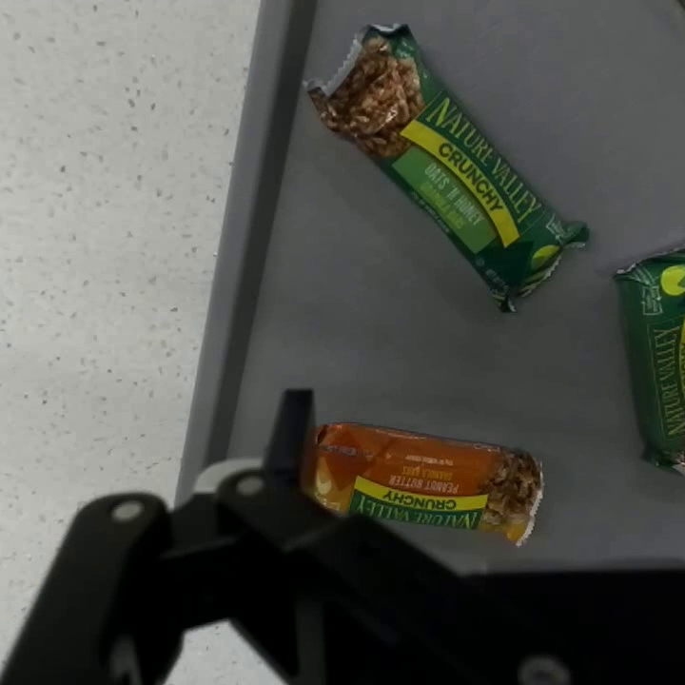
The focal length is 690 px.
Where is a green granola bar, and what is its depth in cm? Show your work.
Position in the image: (384, 103)
Edge pixels: (349, 57), (550, 273)
Size in the image = √((550 − 349)² + (273 − 57)²) = 295 px
Actual size ≈ 12.4 cm
Distance = focal length × actual size ÷ size in the image = 690 × 12.4 ÷ 295 = 29.0 cm
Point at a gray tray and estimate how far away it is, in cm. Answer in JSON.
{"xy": [599, 87], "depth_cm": 29.0}
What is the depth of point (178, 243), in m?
0.30
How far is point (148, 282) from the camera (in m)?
0.31
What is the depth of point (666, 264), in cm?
30.7
